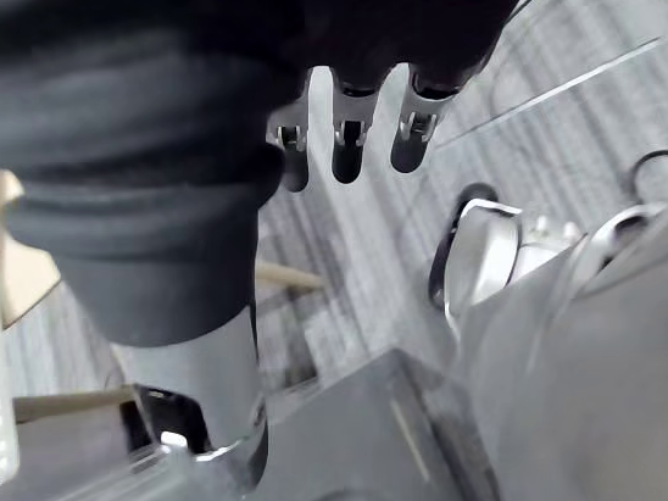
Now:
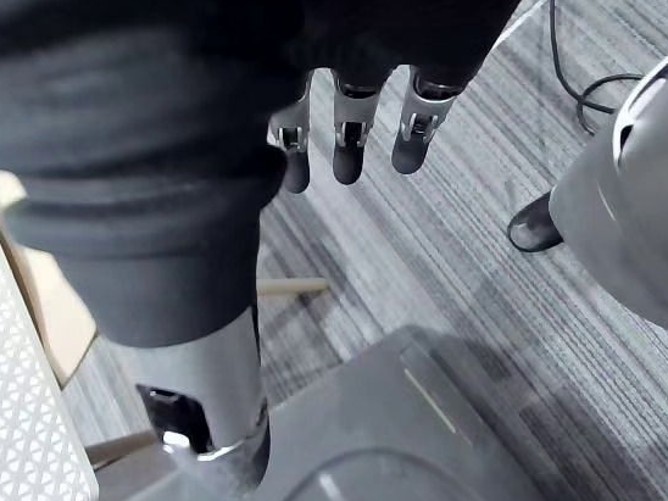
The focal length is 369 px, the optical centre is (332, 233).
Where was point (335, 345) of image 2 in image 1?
[312, 351]
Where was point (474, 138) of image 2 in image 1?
[519, 176]
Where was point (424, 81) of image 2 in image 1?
on the gripper
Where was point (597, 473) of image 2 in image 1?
out of view
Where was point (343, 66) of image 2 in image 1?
on the gripper
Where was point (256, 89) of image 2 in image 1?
on the gripper
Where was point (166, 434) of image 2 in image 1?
on the gripper
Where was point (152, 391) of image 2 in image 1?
on the gripper
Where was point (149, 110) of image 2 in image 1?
on the gripper
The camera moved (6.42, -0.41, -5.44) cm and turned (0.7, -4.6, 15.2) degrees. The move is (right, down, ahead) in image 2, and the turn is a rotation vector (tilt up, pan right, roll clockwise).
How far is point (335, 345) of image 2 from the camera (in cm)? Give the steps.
Same point in image 1: (312, 351)
Lens distortion: small
Corrected for the turn = (312, 351) rotated by (-0.7, 4.6, -15.2) degrees = (374, 353)
Shift in x = 374 − 335 = 39 px
Pixels from centre = 374 − 332 = 42 px
Depth = (focal length × move right − pixels from centre × move ahead) / shift = (369 × 6.42 − 42 × (-5.44)) / 39 = (2368.98 − (-228.48)) / 39 = 2597.46 / 39 = 66.6 cm
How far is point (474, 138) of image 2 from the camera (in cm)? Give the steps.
Same point in image 1: (519, 176)
Lens distortion: small
Corrected for the turn = (519, 176) rotated by (-0.7, 4.6, -15.2) degrees = (535, 125)
Shift in x = 535 − 474 = 61 px
Pixels from centre = 535 − 332 = 203 px
Depth = (focal length × move right − pixels from centre × move ahead) / shift = (369 × 6.42 − 203 × (-5.44)) / 61 = (2368.98 − (-1104.32)) / 61 = 3473.3 / 61 = 56.9 cm
